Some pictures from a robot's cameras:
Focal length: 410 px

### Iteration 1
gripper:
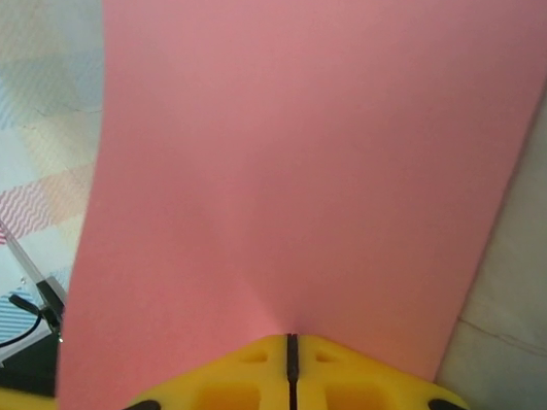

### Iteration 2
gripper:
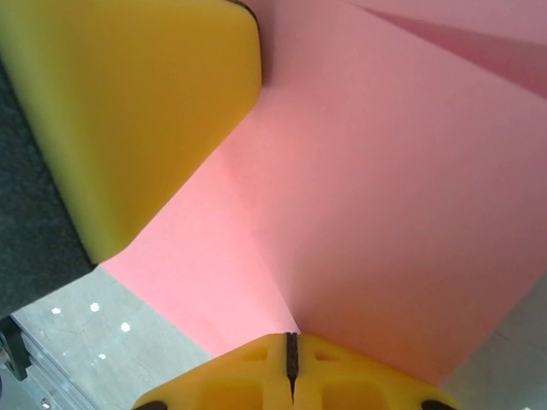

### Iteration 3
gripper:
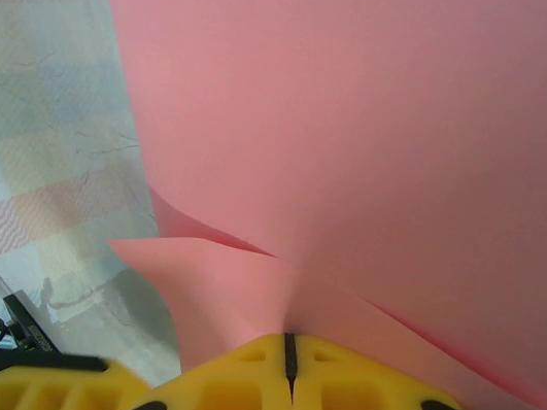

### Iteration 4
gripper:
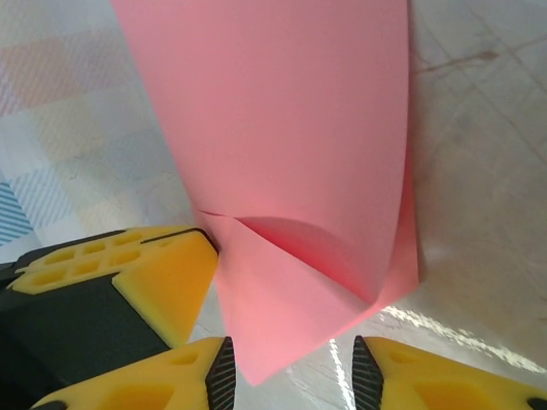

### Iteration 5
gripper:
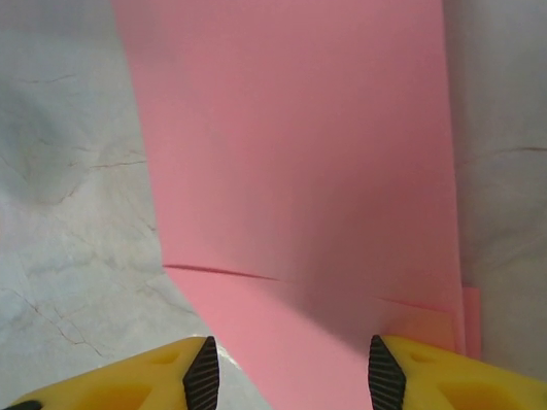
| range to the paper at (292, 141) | 10.0 centimetres |
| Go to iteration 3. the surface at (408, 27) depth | 4.9 centimetres |
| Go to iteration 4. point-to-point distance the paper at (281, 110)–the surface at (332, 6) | 2.9 centimetres |
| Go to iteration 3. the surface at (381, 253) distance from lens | 6.4 centimetres |
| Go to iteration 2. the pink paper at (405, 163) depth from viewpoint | 6.2 centimetres |
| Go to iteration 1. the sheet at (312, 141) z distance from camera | 6.8 centimetres |
